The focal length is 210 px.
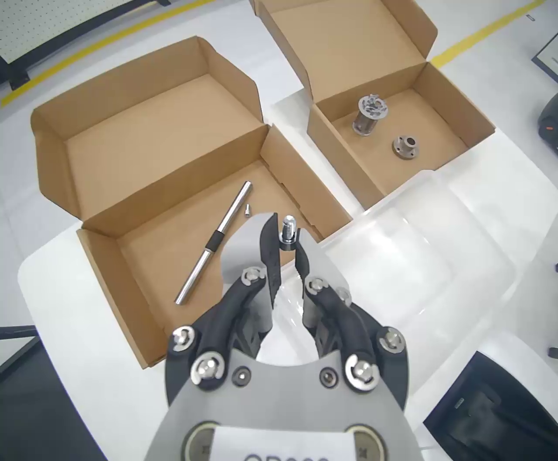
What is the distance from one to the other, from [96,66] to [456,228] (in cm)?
156.1

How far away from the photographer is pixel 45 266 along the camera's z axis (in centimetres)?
30.9

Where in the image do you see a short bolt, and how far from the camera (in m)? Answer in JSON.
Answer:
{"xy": [289, 228], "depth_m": 0.128}

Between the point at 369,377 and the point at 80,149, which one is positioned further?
the point at 80,149

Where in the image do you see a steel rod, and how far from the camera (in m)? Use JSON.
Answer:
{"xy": [218, 242], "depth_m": 0.335}

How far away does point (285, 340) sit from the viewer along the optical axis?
1.024 feet

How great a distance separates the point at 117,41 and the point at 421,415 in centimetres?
181.3

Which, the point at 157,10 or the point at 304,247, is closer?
the point at 304,247

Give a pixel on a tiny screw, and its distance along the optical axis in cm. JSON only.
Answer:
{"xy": [248, 209], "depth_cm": 36.0}

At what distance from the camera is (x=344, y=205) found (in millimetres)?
379

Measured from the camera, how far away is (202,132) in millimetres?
341

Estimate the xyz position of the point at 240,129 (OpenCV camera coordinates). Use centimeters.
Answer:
(-5.6, -17.0, 34.3)

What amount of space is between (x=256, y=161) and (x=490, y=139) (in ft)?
1.83

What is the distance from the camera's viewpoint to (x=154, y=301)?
30.8 centimetres

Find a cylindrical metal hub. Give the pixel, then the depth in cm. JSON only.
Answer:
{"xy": [371, 114], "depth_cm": 37.3}

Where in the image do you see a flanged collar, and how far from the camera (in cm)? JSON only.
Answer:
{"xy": [406, 146], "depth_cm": 39.8}

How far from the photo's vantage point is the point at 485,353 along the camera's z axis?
52.9cm

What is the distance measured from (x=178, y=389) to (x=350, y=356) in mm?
54

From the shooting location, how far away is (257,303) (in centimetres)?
9.0

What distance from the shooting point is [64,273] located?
30.9 cm

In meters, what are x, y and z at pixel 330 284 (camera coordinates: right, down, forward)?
(0.025, 0.023, 0.092)

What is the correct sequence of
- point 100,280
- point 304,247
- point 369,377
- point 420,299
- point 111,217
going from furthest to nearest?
point 420,299
point 111,217
point 100,280
point 304,247
point 369,377
